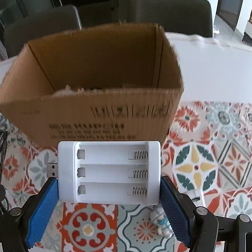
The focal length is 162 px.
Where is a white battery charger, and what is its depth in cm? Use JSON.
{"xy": [108, 172], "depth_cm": 11.4}
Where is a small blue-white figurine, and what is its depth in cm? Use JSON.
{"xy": [160, 220], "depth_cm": 19.8}
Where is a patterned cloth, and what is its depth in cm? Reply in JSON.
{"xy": [223, 160], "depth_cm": 24.0}
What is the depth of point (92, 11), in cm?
215.6
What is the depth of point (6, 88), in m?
0.19
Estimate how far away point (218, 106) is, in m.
0.29
